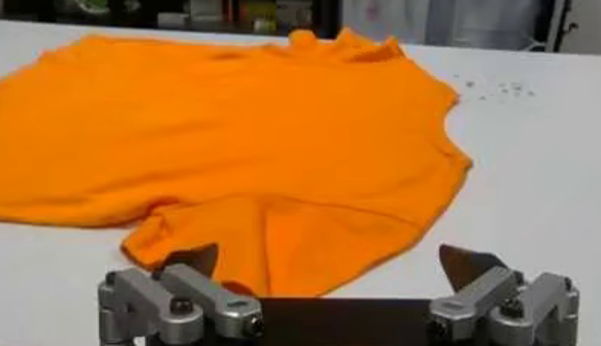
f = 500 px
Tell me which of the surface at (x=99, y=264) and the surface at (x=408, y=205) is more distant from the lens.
The surface at (x=408, y=205)

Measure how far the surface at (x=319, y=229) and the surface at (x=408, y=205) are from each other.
7.5 cm

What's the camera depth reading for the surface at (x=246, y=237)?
33.5 cm

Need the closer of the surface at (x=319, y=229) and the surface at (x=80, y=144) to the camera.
The surface at (x=319, y=229)

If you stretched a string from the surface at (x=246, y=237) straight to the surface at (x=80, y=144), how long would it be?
22.5 cm

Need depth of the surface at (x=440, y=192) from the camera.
39.9 cm

